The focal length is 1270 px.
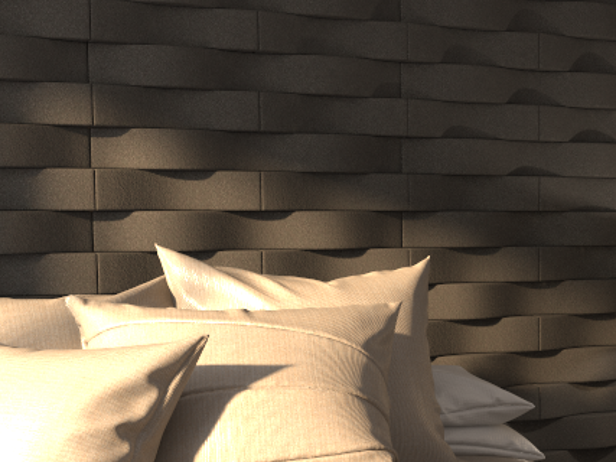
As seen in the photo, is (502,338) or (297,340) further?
(502,338)

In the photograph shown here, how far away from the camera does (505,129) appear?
3532 millimetres

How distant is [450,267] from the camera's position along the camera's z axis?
3.50 metres

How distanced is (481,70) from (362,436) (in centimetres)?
150

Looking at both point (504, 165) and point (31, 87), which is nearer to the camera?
point (31, 87)

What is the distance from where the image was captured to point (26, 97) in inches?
124

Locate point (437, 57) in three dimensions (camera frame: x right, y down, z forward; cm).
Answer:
(35, -47, 346)

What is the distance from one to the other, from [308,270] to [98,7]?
2.65 ft

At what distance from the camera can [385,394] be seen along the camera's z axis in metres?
2.47

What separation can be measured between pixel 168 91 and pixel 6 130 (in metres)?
0.39

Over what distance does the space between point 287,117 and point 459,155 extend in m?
0.48

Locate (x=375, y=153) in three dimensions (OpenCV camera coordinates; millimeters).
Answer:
(182, -205, 3419)

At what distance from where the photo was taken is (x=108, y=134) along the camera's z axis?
3217mm

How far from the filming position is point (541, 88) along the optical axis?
141 inches

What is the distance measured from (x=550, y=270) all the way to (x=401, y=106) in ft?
2.09

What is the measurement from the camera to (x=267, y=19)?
10.8 feet

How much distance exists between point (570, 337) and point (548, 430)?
281mm

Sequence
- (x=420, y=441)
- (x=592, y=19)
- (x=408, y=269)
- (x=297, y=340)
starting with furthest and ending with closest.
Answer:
(x=592, y=19) > (x=408, y=269) > (x=420, y=441) > (x=297, y=340)

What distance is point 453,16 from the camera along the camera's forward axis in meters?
3.46

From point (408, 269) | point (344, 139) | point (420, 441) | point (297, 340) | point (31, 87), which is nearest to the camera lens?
point (297, 340)

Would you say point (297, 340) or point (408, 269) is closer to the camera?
point (297, 340)

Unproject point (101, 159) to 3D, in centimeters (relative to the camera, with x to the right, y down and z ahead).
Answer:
(-48, -17, 322)

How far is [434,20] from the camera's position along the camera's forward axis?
11.4ft
